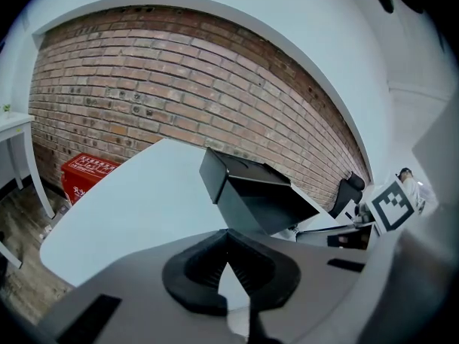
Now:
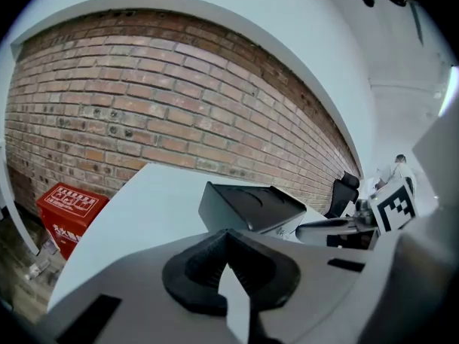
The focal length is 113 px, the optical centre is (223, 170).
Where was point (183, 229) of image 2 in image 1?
[185, 178]
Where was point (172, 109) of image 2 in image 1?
[187, 94]
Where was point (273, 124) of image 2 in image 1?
[277, 113]
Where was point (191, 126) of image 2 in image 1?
[202, 109]
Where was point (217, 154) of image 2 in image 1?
[223, 136]
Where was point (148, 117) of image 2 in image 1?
[166, 100]
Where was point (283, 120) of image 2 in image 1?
[288, 110]
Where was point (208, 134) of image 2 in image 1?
[216, 117]
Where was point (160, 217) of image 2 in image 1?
[170, 169]
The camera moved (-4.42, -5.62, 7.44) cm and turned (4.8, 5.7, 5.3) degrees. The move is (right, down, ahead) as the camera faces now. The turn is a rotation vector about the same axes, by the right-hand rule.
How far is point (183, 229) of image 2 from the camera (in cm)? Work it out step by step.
Match in image 1: (185, 178)
Lens distortion: too large to triangulate
Depth by eye: about 18.9 cm
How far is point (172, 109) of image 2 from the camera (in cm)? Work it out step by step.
Match in image 1: (187, 94)
Lens distortion: too large to triangulate
Depth by eye: about 39.9 cm
